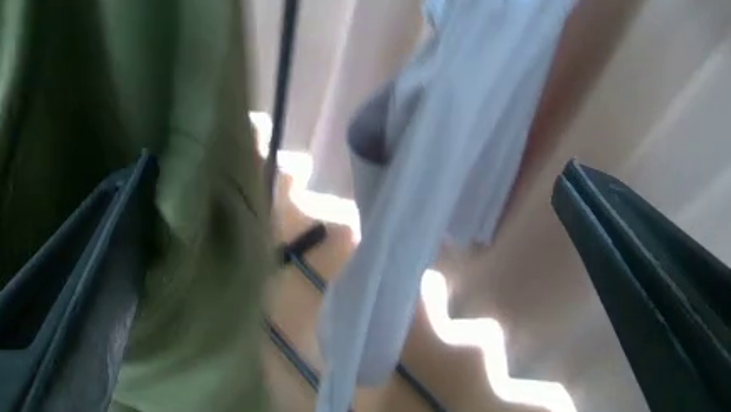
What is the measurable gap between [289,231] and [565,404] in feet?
2.26

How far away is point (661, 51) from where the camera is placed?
0.63 metres

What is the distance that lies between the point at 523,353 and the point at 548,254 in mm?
331

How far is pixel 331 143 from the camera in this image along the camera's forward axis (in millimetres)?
1155

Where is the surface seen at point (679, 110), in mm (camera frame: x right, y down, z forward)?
(361, -111, 658)

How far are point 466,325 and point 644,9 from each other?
76.3 cm

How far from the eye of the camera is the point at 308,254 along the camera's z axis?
123.1 cm

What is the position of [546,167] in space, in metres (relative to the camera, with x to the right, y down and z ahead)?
(0.268, -0.057, 0.837)

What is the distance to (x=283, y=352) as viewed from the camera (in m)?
1.11

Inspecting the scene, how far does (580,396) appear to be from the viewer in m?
1.14

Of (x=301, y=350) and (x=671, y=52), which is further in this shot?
(x=301, y=350)

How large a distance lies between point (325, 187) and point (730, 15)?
843 millimetres

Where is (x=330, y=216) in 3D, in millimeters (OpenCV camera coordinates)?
(-85, 24, 1268)

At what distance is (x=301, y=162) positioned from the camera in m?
1.24

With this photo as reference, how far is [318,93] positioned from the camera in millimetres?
1065

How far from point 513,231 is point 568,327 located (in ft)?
0.74

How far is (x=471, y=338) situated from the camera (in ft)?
3.90

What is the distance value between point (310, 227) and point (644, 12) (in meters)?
0.82

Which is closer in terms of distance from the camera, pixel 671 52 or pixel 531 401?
pixel 671 52

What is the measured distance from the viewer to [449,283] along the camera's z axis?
1.21 metres

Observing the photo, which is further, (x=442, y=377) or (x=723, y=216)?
(x=442, y=377)
